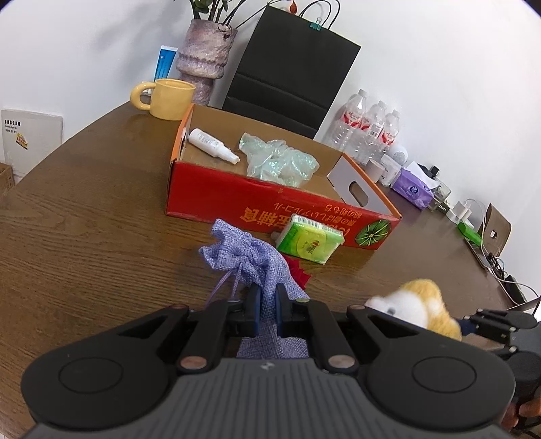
1. How far back from the lens is the point at x=406, y=299?
Maybe 201 millimetres.
2. Find which of the lilac drawstring pouch at x=252, y=260 and the spray bottle at x=212, y=145 lies farther from the camera.
The spray bottle, it's more distant.
3. Estimate the distance from the camera to the desk at x=84, y=216.
About 220 millimetres from the camera.
4. At what distance from the camera does the red box at x=256, y=202 appear?
It's 277 millimetres away.
5. Along the viewing direction, how far away is the point at x=394, y=379?
48 millimetres from the camera.
6. Between the desk at x=84, y=216 and the red box at x=256, y=202, what's the distance?
Straight line: 194 millimetres.
7. Is it the point at x=359, y=192 or the point at x=65, y=276 that's farther from the camera?
The point at x=359, y=192 is farther.
8. Let me know the depth of the point at x=465, y=151.
798 millimetres, roughly.
